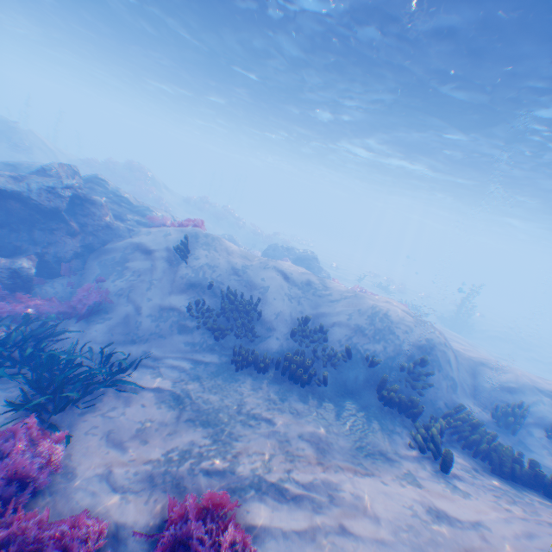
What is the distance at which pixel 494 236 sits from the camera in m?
58.0

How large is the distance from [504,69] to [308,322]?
38.8ft

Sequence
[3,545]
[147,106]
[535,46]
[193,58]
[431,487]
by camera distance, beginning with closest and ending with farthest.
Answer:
[3,545], [431,487], [535,46], [193,58], [147,106]

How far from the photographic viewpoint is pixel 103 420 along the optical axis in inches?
240

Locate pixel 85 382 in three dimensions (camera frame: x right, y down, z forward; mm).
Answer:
(-4810, 2694, 6980)

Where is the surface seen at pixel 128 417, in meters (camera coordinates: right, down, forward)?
(-3.38, 3.24, 6.30)

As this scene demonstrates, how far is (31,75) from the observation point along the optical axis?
55.1 metres

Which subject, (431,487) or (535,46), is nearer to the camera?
(431,487)

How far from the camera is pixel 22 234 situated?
31.5 feet

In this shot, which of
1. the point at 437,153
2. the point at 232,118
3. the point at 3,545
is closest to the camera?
the point at 3,545

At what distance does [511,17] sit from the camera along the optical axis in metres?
8.09

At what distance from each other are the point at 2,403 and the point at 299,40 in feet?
55.0

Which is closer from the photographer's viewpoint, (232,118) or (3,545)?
(3,545)

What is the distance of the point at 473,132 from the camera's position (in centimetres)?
1586

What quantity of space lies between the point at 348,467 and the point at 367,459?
2.14 feet

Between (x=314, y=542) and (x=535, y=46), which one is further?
(x=535, y=46)

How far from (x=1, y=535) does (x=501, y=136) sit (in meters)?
22.6

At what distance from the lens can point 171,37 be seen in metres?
17.0

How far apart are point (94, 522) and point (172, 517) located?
3.57 feet

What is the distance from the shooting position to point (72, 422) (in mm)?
5875

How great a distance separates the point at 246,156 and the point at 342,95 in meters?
55.3

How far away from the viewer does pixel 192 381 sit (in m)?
7.89

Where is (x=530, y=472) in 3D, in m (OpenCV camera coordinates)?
(6.02, 4.63, 6.52)
